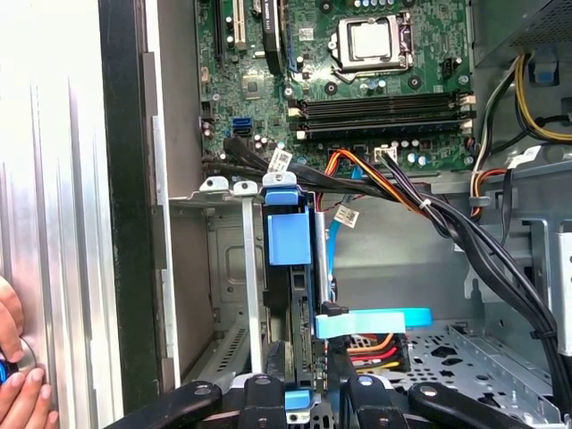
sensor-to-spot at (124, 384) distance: 17 cm.
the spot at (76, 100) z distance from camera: 35 cm.
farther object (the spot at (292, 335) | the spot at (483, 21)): The spot at (483, 21).
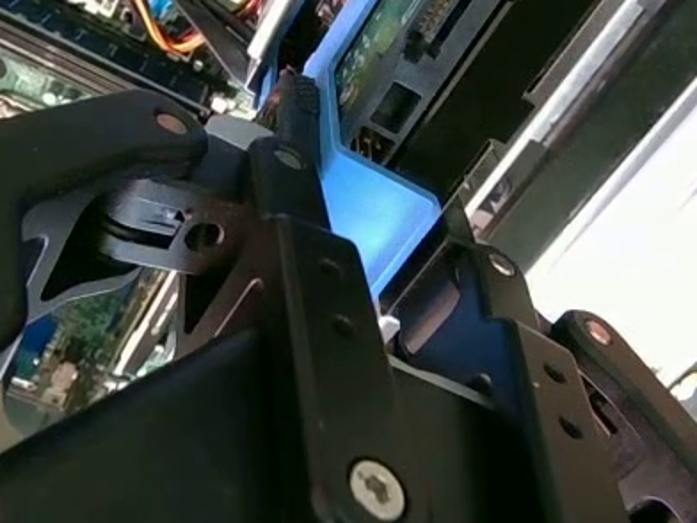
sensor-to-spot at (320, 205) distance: 11 cm.
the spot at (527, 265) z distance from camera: 22 cm.
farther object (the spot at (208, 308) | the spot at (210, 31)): The spot at (210, 31).
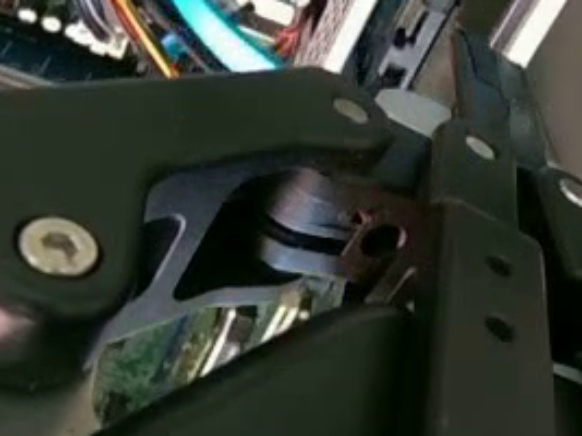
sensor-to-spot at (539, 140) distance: 13 cm.
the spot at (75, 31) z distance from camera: 35 cm.
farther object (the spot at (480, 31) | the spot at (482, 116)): The spot at (480, 31).
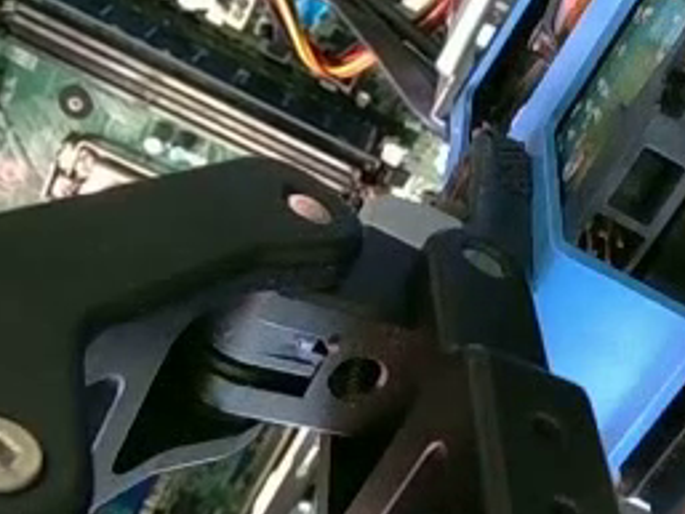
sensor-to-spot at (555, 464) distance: 8 cm.
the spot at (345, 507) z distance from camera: 11 cm.
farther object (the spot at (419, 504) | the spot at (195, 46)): The spot at (195, 46).
